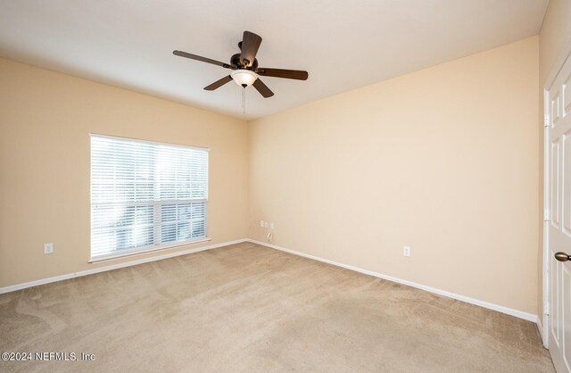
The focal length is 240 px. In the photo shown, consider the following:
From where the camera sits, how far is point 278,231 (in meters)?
4.82

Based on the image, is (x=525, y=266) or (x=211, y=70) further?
(x=211, y=70)

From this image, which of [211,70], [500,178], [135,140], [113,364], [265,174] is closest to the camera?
[113,364]

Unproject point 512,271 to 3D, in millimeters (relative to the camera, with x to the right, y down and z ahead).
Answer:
(2227, 836, 2398)

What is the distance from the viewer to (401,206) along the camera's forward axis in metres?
3.16

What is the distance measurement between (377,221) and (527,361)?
1864mm

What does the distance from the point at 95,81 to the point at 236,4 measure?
2.75 meters

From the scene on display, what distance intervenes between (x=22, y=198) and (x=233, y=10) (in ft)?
10.9

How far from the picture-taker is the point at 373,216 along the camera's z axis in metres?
3.44

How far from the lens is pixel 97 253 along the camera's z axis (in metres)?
3.56

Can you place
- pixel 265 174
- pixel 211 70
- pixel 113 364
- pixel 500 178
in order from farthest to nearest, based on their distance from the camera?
1. pixel 265 174
2. pixel 211 70
3. pixel 500 178
4. pixel 113 364

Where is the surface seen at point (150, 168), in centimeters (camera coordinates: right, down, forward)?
(-226, -31, 409)

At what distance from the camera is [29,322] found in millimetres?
2221

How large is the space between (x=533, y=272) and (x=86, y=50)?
5.03m

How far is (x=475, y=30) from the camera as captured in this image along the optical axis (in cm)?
223

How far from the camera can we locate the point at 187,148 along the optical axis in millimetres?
4512

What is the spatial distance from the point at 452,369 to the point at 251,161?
462 centimetres

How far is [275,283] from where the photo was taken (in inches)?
124

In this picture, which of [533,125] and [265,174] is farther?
[265,174]

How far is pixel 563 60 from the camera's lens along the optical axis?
1.52 meters

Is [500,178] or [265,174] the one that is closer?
[500,178]

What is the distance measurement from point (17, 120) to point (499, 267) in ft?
18.4

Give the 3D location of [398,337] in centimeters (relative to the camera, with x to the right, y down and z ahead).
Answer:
(95, 127, 205)
